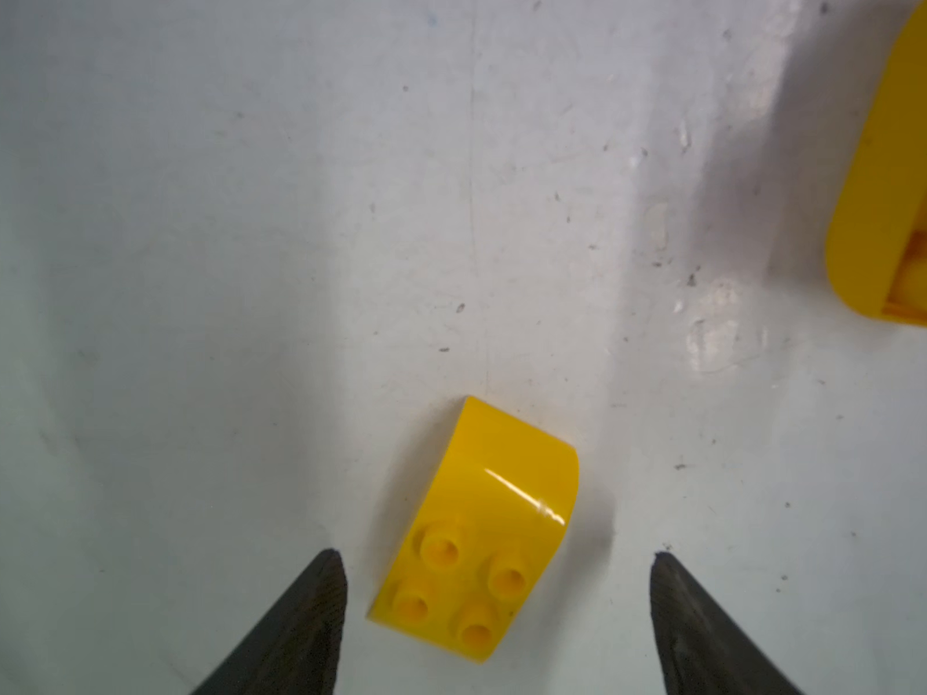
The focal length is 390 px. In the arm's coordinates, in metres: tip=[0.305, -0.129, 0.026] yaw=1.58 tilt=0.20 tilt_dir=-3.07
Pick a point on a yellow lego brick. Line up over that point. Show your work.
Yellow lego brick: at (489, 527)
Spot straight below the gripper: (502, 570)
Offset right in the image ≈ -0.003 m
Offset up in the image ≈ 0.019 m
Image right, in the arm's axes = (cos(yaw), sin(yaw)) = (cos(1.58), sin(1.58)) = (-0.009, 1.000)
Image up, in the arm's axes = (-sin(yaw), cos(yaw)) = (-1.000, -0.009)
Move = offset right × image right + offset up × image up = -0.003 × (-0.009, 1.000) + 0.019 × (-1.000, -0.009) = (-0.019, -0.003) m
New position = tip + move = (0.305, -0.129) + (-0.019, -0.003) = (0.286, -0.132) m
Length of the move = √((-0.019)² + (-0.003)²) = 0.019 m
Lined up already (within 0.02 m)? 0.019 < 0.02, so yes
